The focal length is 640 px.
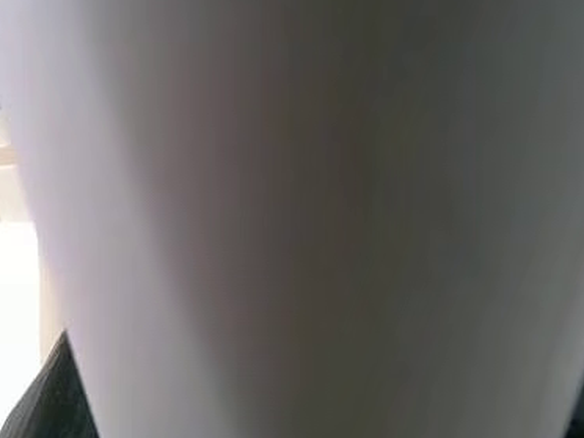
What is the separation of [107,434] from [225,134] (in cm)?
3.4

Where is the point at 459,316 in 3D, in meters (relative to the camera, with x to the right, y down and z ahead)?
(0.014, 0.008, 0.053)

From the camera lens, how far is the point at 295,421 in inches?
2.21

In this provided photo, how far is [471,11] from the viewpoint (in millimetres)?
43

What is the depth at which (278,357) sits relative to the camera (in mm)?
53

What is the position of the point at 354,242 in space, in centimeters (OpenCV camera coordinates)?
(0.5, 0.2, 4.9)

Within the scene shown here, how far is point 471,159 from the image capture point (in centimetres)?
4.8

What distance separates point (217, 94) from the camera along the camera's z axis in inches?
1.75

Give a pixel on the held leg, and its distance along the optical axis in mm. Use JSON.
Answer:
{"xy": [332, 201], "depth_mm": 47}

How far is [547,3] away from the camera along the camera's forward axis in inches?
1.76

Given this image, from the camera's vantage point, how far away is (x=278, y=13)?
42 mm

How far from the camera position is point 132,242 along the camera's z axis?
51 millimetres

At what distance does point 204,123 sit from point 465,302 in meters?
0.03
